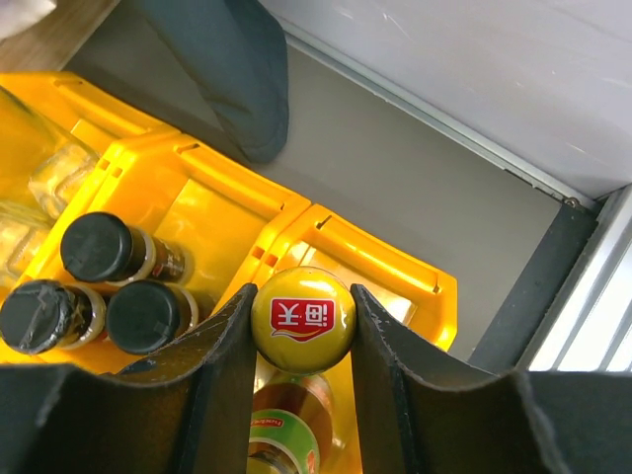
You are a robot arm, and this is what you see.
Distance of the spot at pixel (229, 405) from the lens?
8.4 centimeters.
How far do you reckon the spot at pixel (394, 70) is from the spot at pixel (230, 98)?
19.9 centimeters.
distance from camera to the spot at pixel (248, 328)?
11.0 centimeters.
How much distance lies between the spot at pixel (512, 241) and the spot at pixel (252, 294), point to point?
26.1 centimeters.
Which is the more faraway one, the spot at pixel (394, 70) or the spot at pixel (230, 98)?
The spot at pixel (394, 70).
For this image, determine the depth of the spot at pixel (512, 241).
31.6 centimeters.
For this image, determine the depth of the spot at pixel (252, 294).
13.0 centimeters.
